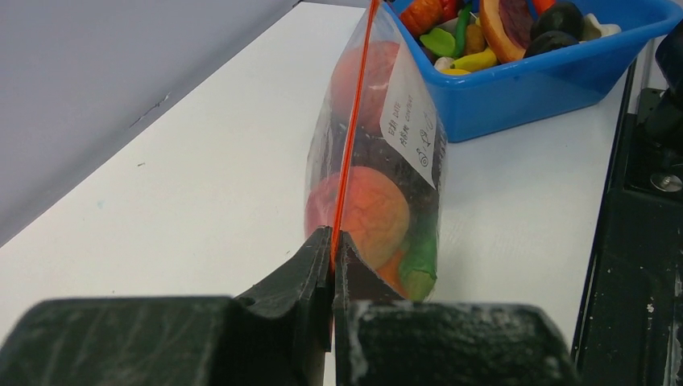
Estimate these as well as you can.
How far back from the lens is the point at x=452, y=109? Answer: 42.7 centimetres
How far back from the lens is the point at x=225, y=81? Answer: 69.0 centimetres
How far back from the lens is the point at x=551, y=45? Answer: 42.0 centimetres
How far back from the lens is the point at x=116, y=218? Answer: 50.3 centimetres
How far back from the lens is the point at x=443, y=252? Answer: 39.3 centimetres
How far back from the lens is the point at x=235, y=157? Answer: 54.7 centimetres
